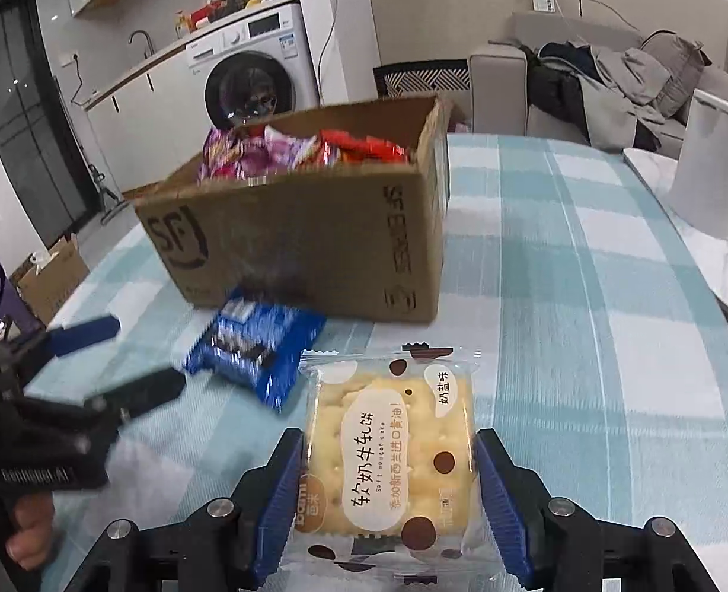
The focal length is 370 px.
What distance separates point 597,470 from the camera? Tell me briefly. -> Close to 5.9 inches.
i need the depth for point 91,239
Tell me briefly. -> Maybe 94.5 inches.
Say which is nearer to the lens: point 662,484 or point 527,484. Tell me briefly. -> That would be point 527,484.
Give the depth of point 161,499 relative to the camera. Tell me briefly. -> It's 7.2 inches away.
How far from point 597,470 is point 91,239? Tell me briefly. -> About 132.4 inches.
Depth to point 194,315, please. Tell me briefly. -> Approximately 12.4 inches.
